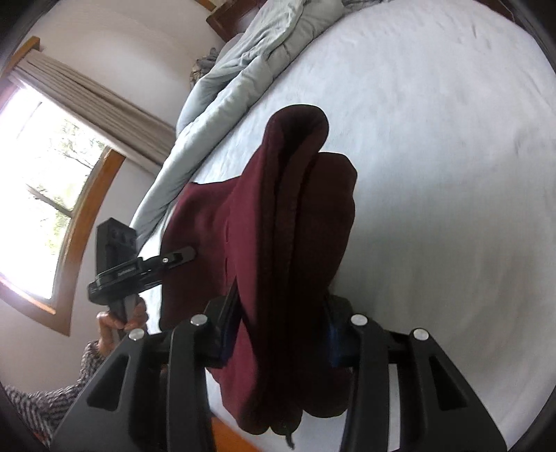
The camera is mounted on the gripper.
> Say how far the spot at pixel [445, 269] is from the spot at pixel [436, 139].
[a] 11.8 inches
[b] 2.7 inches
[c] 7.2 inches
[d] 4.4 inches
[c] 7.2 inches
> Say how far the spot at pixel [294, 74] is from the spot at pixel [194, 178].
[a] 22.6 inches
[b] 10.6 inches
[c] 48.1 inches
[a] 22.6 inches
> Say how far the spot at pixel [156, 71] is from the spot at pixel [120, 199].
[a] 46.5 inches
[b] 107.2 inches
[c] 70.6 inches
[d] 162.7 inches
[a] 46.5 inches
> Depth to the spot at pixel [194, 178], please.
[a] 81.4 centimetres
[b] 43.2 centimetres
[a] 81.4 centimetres
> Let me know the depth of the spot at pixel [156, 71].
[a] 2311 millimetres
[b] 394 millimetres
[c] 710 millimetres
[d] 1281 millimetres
[d] 1281 millimetres
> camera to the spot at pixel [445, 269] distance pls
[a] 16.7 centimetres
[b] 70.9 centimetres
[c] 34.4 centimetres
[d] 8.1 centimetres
[a] 16.7 centimetres
